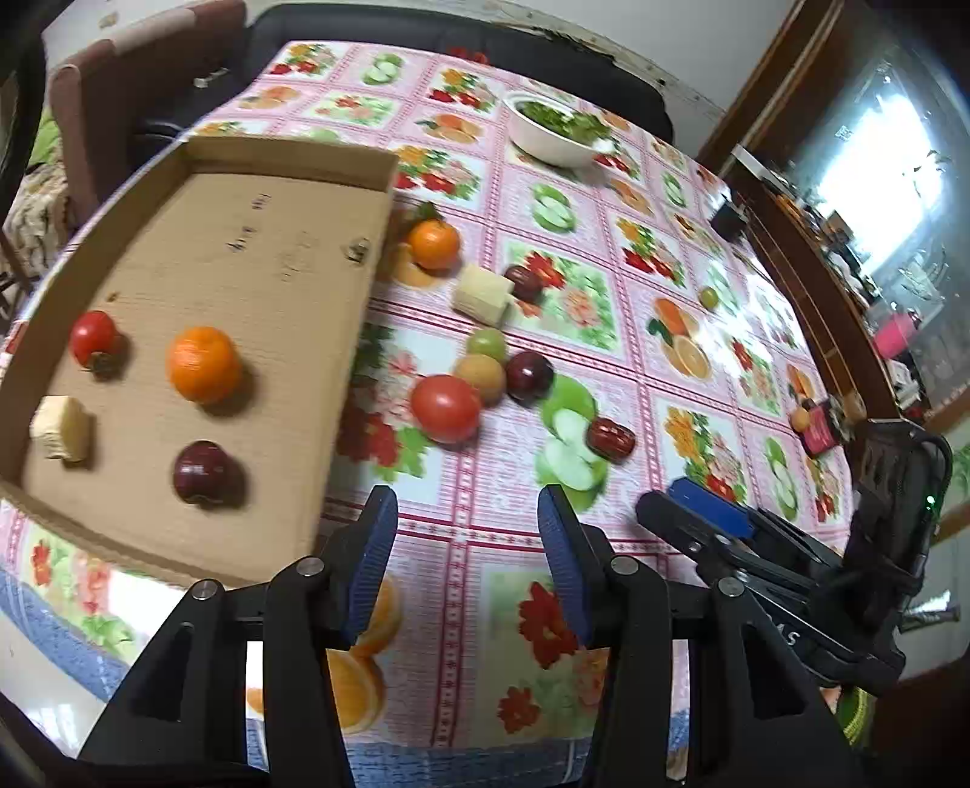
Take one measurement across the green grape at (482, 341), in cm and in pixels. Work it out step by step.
True size: about 2.2 cm
Opposite edges: (468, 338), (506, 348)
Size in the image = sqrt((506 - 468)^2 + (348 - 338)^2) = 39 px
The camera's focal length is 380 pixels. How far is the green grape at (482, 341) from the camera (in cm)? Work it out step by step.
Depth = focal length * true size / size in the image = 380 * 2.2 / 39 = 21.4 cm
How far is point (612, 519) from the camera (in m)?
0.190
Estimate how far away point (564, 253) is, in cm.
29.7
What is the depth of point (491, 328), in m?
0.209
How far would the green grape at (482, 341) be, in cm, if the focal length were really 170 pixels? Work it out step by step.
Depth = focal length * true size / size in the image = 170 * 2.2 / 39 = 9.6 cm
